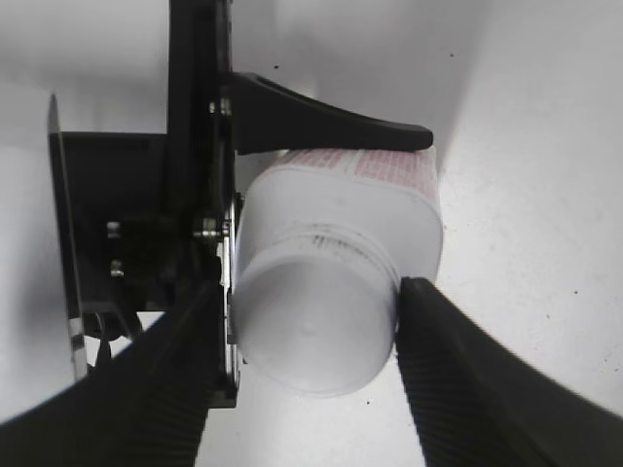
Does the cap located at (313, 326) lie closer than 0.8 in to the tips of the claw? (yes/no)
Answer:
yes
